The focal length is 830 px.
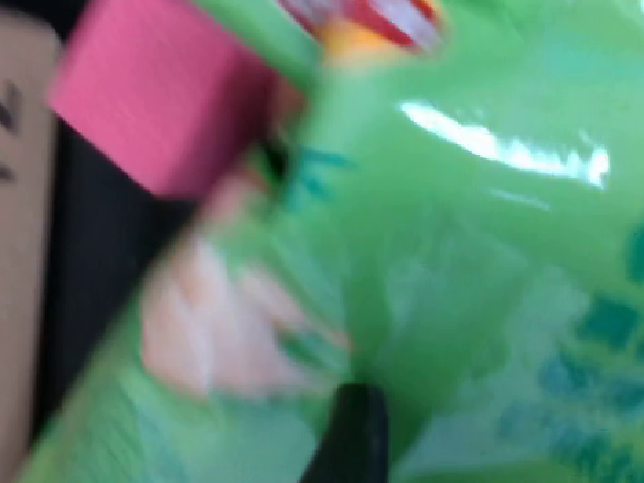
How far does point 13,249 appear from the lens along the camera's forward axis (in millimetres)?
248

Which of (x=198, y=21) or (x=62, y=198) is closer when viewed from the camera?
(x=198, y=21)

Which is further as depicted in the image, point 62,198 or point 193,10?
point 62,198

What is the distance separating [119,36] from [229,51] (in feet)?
0.099

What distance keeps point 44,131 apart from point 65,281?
46mm

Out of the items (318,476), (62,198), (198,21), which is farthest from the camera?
(62,198)

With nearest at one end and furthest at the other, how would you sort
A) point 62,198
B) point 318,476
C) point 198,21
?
point 318,476, point 198,21, point 62,198

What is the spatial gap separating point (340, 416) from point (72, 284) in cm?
17.0

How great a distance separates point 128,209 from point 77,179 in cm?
2.2

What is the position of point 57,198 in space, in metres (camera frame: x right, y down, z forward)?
(-0.081, -0.013, 0.255)

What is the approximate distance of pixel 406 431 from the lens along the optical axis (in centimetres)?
11.7

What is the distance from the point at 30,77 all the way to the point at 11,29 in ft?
0.049

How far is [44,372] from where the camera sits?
262 millimetres

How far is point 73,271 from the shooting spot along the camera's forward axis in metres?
0.252

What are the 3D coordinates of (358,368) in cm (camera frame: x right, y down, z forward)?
(0.5, 1.8, 11.7)

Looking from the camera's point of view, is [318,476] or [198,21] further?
[198,21]

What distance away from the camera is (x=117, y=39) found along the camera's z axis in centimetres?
19.7

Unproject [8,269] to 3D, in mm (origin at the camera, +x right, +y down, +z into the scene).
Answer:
(-93, 8, 248)

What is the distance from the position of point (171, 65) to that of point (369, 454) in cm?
12.4

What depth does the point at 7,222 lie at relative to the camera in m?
0.245

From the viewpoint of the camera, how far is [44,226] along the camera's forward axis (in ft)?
0.842

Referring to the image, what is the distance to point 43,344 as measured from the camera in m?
0.264

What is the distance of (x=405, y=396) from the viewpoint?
11.7cm
